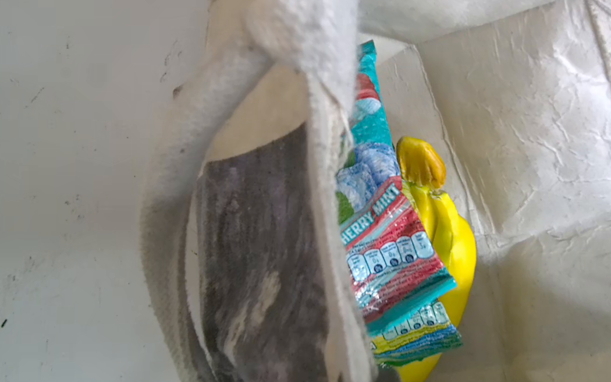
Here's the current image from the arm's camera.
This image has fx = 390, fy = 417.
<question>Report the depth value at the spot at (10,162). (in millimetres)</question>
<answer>318 millimetres</answer>
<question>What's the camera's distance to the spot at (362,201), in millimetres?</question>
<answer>175 millimetres</answer>
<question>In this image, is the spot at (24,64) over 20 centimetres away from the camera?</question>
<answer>Yes</answer>
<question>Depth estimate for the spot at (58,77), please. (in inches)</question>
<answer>13.5 inches</answer>
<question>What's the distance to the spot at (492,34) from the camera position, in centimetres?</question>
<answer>22.0 centimetres</answer>
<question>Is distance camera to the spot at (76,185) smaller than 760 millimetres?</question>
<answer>Yes</answer>
